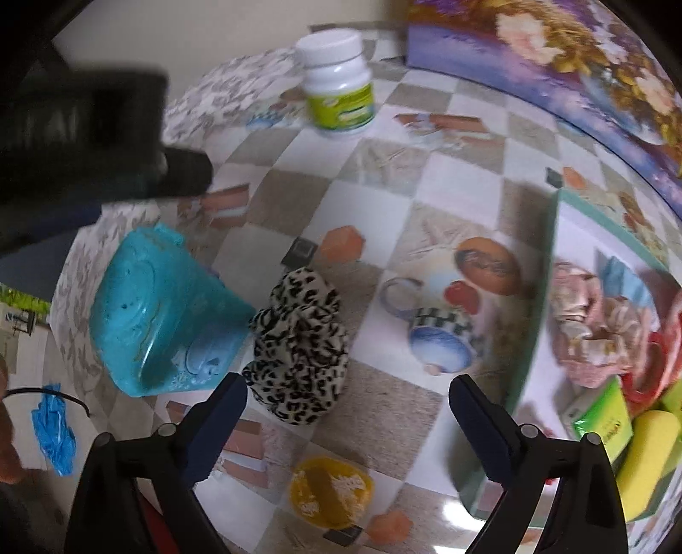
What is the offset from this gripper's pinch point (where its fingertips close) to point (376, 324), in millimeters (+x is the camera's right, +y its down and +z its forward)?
(18, -21, 35)

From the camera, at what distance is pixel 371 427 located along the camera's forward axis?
0.147 metres

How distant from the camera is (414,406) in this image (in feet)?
0.482

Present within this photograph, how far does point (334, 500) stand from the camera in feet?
0.398

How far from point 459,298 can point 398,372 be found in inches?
2.45

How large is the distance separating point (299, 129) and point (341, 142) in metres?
0.057

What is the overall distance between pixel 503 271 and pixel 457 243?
0.127 ft

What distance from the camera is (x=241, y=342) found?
16.8cm

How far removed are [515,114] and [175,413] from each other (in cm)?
45.7

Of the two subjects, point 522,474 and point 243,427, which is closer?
point 522,474

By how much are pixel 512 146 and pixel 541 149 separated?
0.127 ft

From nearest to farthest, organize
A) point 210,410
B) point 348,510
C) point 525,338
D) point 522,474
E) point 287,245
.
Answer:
point 522,474, point 210,410, point 348,510, point 525,338, point 287,245

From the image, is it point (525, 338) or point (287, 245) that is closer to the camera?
point (525, 338)

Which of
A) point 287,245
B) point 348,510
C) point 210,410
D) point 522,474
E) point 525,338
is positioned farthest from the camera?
point 287,245

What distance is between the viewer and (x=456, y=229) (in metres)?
0.172

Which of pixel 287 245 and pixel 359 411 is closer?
pixel 359 411

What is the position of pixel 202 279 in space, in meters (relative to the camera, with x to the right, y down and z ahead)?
(-0.069, -0.010, 0.112)

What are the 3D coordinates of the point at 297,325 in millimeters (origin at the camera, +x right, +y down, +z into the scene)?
(-26, 14, 136)

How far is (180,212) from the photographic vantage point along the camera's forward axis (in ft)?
0.736

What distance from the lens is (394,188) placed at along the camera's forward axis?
189 mm

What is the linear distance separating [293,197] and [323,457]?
196 millimetres

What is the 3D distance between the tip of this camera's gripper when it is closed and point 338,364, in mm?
17

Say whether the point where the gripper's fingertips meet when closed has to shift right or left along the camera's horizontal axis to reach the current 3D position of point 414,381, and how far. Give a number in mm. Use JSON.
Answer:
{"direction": "right", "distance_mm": 41}

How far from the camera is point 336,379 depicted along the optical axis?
0.139 m

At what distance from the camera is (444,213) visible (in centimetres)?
17.7

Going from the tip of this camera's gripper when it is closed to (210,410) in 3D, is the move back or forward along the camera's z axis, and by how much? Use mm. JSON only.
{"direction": "back", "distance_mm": 51}

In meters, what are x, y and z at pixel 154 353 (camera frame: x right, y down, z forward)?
(-0.087, 0.024, 0.094)
